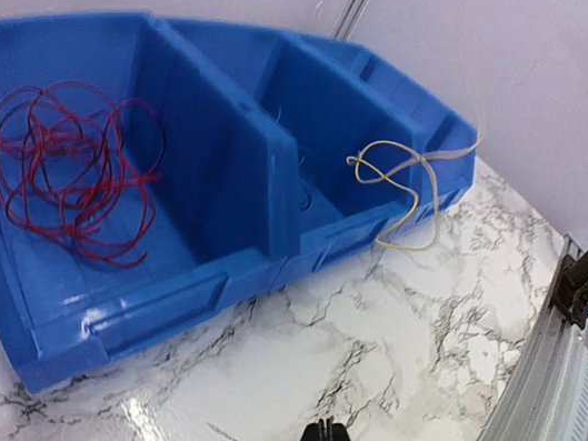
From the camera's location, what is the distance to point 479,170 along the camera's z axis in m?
0.63

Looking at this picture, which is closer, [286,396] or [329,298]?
[286,396]

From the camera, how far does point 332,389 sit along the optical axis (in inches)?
8.85

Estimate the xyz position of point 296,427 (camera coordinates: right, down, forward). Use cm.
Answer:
(0.0, 12.1, 19.8)

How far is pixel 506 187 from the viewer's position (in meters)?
0.64

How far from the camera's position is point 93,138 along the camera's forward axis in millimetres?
291

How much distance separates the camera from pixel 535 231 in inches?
21.64

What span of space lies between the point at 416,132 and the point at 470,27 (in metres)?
0.59

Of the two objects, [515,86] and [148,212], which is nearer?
[148,212]

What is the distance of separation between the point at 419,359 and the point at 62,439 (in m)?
0.25

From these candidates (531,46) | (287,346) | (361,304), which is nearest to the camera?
(287,346)

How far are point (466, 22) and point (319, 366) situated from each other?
77.4 centimetres

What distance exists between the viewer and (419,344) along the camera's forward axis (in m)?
0.28

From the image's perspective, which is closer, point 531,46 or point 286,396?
point 286,396

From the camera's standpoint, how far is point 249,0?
670 millimetres

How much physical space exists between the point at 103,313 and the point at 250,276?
79mm

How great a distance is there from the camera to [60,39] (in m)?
0.22

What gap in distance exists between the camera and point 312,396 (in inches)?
8.54

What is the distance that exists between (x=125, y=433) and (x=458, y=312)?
0.29 m

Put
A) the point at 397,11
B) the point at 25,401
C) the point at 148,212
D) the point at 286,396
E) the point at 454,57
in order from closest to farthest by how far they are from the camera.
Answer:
the point at 25,401 < the point at 286,396 < the point at 148,212 < the point at 454,57 < the point at 397,11

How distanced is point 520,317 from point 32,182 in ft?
1.59

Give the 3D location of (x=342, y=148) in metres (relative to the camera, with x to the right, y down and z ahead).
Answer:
(0.045, -0.067, 0.344)

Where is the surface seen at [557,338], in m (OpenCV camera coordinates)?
(0.319, 0.140, 0.361)
